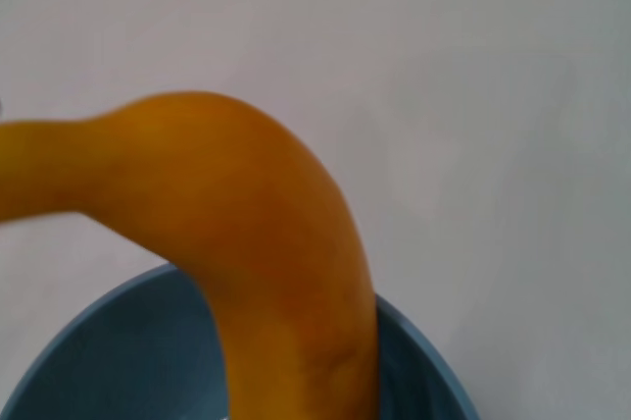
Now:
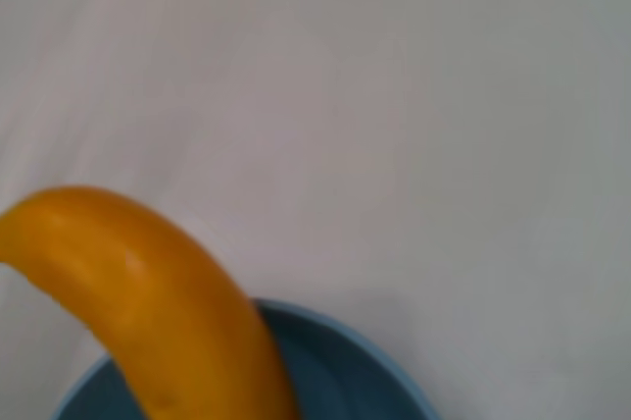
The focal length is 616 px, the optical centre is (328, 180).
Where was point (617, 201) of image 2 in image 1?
out of view
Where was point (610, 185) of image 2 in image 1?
out of view
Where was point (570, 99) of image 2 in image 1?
out of view
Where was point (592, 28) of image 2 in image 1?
out of view
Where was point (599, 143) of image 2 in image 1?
out of view
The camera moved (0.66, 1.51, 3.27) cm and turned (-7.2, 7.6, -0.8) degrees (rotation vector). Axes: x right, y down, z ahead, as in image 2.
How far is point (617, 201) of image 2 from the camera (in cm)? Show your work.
Match in image 1: out of view, so can't triangulate
Estimated depth ≈ 24.6 cm
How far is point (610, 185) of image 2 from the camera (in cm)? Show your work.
Match in image 1: out of view, so can't triangulate
Estimated depth ≈ 24.9 cm
